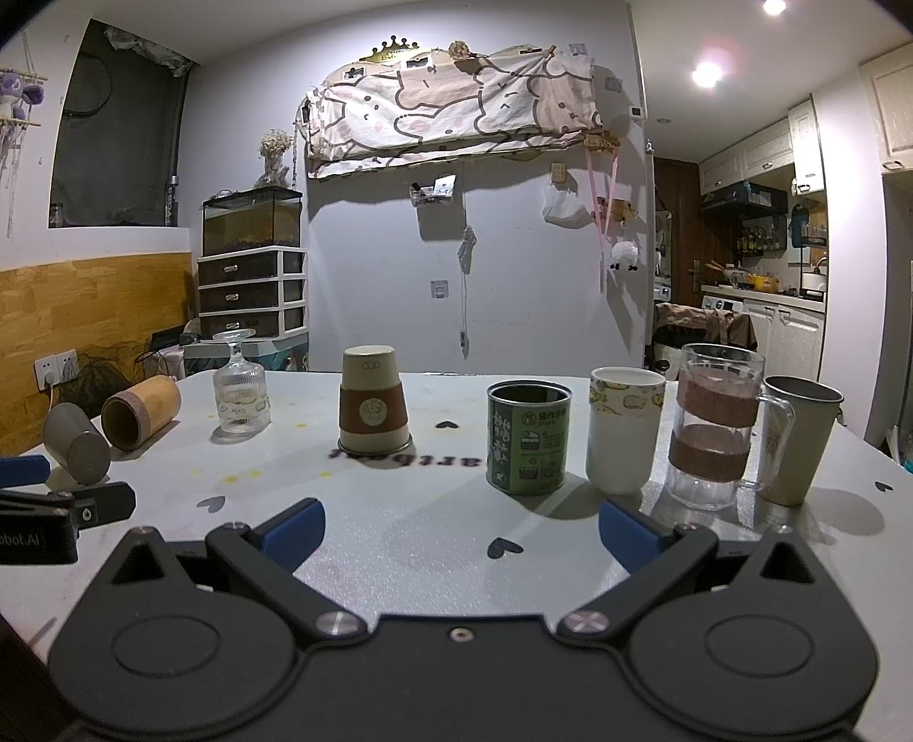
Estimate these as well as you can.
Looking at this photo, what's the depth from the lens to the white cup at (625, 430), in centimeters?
31.6 cm
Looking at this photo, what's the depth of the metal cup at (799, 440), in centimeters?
26.5 cm
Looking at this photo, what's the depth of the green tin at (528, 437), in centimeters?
33.5 cm
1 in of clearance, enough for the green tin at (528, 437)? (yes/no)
no
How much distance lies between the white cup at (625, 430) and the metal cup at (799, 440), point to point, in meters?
0.155 m
